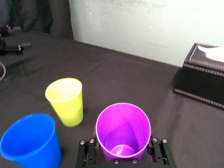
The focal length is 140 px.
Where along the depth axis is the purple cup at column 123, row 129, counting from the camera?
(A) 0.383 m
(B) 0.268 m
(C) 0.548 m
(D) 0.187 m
D
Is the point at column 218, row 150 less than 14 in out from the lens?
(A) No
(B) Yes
B
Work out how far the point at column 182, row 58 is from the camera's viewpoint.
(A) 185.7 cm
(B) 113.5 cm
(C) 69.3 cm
C
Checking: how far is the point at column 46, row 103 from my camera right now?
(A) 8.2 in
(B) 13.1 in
B
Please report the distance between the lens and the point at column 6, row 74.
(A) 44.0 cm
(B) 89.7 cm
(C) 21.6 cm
A
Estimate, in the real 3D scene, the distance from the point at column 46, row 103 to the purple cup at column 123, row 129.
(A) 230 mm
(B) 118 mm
A
